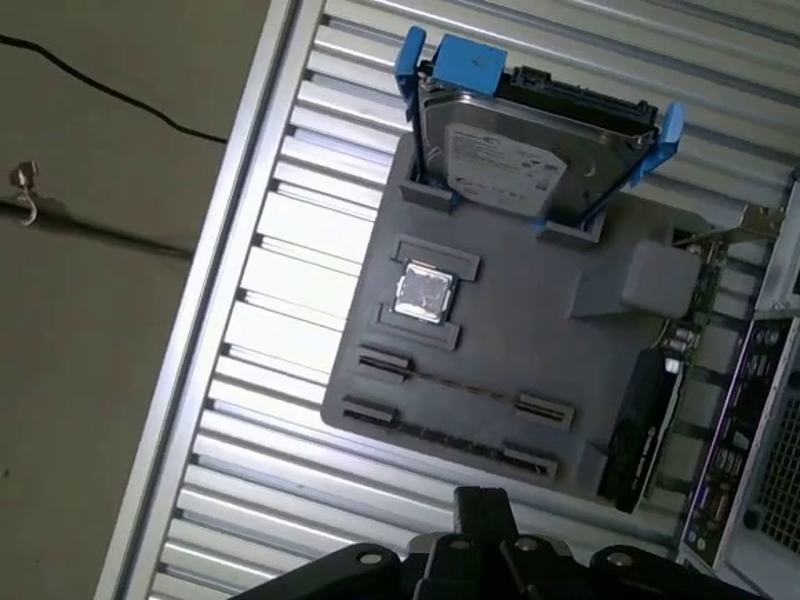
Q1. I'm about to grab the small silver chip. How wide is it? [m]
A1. ~0.036 metres

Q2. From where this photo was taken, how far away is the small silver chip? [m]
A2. ~0.354 metres

